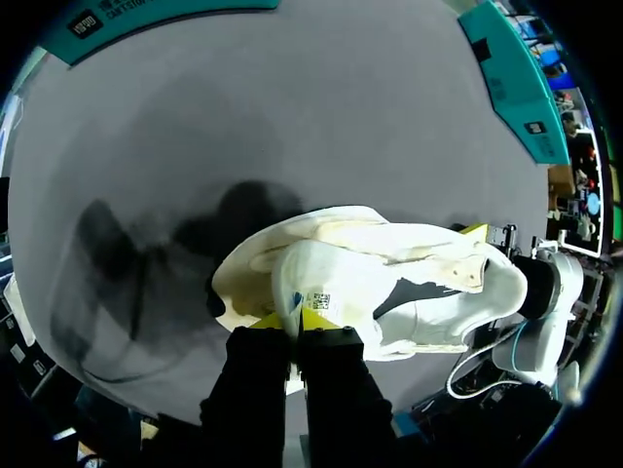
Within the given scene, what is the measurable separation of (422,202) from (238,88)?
215 mm

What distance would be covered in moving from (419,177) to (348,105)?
0.104 metres

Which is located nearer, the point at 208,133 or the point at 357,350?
the point at 357,350

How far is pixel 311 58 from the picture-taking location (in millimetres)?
148

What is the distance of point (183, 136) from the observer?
0.141 meters

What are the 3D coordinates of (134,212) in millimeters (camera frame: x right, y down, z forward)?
(-156, -19, 141)

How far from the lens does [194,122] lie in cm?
14.1

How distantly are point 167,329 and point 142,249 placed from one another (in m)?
0.087

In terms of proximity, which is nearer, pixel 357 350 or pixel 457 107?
pixel 357 350

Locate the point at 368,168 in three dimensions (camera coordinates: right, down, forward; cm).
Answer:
(5.9, -6.0, 17.7)

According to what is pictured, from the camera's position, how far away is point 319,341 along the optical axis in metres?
0.076

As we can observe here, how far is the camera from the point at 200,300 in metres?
0.166

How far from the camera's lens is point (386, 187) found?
184 millimetres

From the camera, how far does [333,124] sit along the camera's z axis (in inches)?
6.48

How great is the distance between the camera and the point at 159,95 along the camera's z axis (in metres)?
0.126

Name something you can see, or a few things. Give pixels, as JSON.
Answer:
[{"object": "tongue", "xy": [326, 283]}]

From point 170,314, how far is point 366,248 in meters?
0.192

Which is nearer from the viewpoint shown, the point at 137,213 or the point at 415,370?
the point at 137,213
